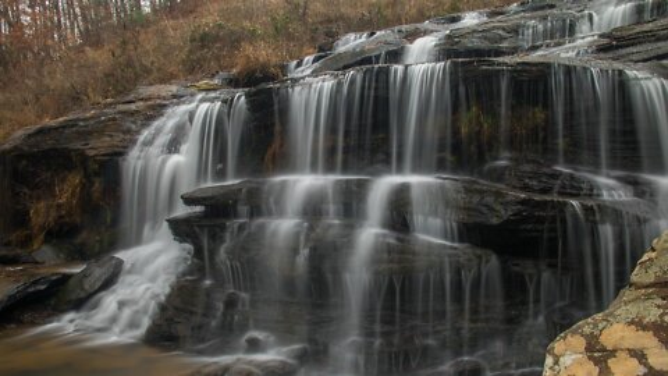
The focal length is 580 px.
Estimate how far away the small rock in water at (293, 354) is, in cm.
655.9
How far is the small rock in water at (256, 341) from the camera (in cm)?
685.5
